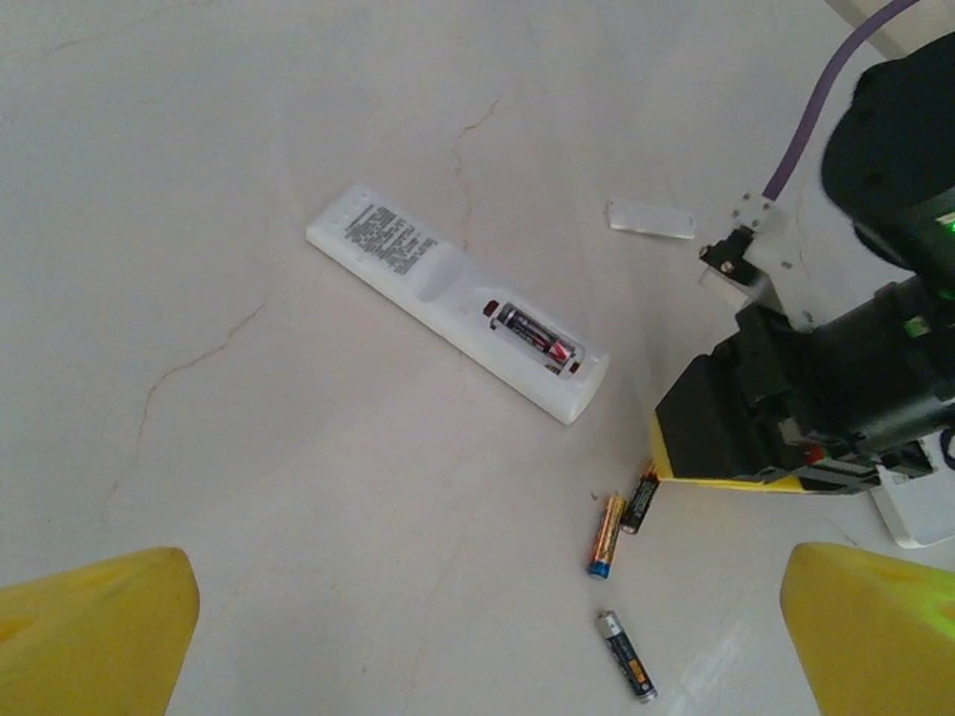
> Which way would a fan aimed from the dark battery at (x=612, y=630) at the long white remote push the air, left or right as seen by the camera?
Left
> Reading the photo row by row from the top, which of the dark battery at (x=612, y=630) or the long white remote would you reach first?
The long white remote
> After applying np.flipud to the image, which would appear higher, the long white remote or the dark battery at (x=612, y=630)?
The dark battery
> Numbering them 1 and 2 from the right in this photo, which gets number 1, the dark battery at (x=612, y=630) or the long white remote?
The dark battery
